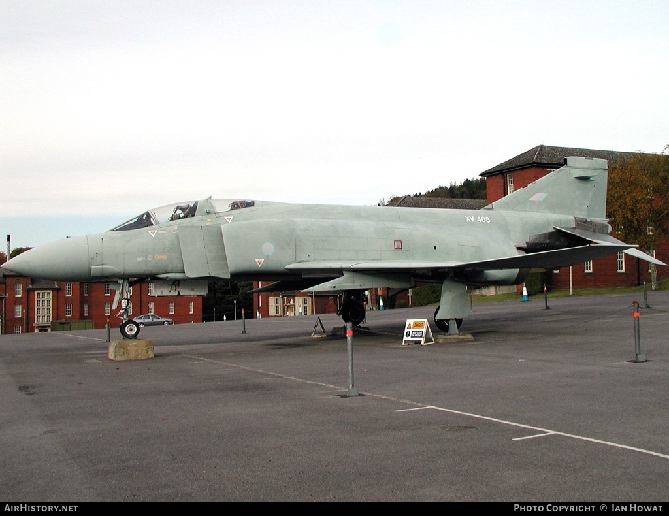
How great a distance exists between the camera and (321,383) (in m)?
9.52

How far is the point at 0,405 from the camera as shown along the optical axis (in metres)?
8.37

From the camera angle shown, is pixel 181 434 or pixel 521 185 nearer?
pixel 181 434

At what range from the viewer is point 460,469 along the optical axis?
4848 mm

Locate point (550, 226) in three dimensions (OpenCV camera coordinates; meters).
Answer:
(6.86, -1.01, 20.11)

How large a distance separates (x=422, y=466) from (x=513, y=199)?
17.0m

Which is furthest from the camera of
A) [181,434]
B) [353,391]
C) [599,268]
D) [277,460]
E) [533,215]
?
[599,268]

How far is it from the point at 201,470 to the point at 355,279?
11.1 metres

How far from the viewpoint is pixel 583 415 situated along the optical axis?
6.67 metres

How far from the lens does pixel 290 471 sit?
194 inches

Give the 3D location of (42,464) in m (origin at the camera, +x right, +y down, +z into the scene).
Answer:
(-2.44, 1.72, 5.29)

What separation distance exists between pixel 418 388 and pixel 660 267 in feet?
185

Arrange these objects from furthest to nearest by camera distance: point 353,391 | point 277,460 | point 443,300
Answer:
point 443,300 > point 353,391 > point 277,460

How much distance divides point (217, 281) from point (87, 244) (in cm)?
354

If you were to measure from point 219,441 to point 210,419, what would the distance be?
1102mm

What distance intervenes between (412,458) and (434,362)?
650cm

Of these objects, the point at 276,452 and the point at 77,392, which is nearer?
the point at 276,452

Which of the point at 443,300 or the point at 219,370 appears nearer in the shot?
the point at 219,370

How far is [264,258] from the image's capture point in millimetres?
15750

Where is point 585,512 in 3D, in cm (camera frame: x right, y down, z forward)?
(155, 157, 391)

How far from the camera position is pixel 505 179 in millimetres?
57156

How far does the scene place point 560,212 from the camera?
20641 millimetres

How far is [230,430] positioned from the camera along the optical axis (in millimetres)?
6473
